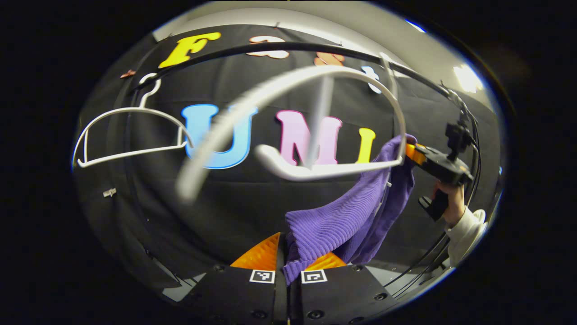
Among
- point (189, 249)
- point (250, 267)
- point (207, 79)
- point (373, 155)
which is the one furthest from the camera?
point (373, 155)

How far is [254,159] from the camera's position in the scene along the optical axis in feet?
1.814

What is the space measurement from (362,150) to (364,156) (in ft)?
0.149

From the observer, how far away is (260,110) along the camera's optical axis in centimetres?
54.4

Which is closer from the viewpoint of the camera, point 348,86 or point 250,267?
point 250,267

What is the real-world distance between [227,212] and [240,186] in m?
0.154

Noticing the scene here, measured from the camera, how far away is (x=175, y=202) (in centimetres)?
45.8

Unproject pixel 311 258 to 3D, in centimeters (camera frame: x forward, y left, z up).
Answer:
(7.7, -1.6, -7.2)

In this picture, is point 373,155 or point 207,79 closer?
point 207,79

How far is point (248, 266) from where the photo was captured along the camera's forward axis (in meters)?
0.070

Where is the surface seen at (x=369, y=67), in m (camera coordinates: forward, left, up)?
(0.680, -0.587, 0.789)

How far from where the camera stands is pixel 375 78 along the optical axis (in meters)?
0.700

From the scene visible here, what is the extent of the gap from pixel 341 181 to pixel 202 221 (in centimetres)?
69.5

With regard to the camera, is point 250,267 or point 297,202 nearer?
point 250,267

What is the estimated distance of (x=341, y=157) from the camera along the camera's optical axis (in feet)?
2.267

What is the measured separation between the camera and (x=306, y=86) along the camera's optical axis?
59.5cm

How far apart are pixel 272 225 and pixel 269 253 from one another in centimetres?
59.1

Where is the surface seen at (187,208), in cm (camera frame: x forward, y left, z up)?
(48.4, 42.9, -21.2)

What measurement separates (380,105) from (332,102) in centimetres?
41.5

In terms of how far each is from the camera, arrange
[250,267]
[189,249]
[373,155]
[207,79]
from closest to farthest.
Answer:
[250,267]
[207,79]
[189,249]
[373,155]

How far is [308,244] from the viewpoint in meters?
0.086

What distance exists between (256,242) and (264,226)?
0.125 meters

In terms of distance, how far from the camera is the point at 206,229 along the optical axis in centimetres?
52.8
